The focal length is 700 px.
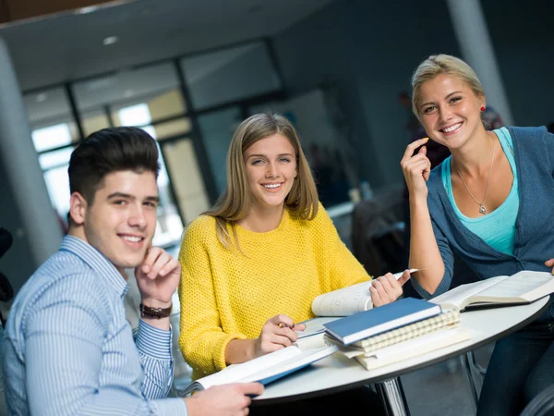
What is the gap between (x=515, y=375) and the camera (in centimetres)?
190

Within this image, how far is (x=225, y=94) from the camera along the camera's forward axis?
1234cm

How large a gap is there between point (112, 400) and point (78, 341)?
0.44 feet

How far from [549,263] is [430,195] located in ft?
1.63

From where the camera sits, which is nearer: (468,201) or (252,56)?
(468,201)

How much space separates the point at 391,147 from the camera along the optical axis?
447 inches

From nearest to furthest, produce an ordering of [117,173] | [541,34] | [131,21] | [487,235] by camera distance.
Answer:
[117,173] → [487,235] → [131,21] → [541,34]

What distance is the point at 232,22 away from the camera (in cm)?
1052

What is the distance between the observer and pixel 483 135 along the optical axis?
225 centimetres

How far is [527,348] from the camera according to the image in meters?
1.98

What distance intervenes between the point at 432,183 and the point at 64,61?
8717 mm

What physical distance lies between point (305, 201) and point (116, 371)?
47.2 inches

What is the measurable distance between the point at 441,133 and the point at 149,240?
3.65ft

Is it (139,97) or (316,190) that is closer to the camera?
(316,190)

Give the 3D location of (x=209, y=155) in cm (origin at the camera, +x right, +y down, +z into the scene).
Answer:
(-119, -92, 1235)

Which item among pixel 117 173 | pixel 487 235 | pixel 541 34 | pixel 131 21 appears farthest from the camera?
pixel 541 34

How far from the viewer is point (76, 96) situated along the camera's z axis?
11.7m

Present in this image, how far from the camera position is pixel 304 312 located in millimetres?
2332

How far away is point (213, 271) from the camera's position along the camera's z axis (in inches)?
88.1

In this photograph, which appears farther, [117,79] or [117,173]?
[117,79]

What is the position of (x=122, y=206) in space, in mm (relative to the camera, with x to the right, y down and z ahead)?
(-328, -3, 1491)

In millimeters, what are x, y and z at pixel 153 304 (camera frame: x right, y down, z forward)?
(-310, 243, 1770)

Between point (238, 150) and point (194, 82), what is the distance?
10.2m
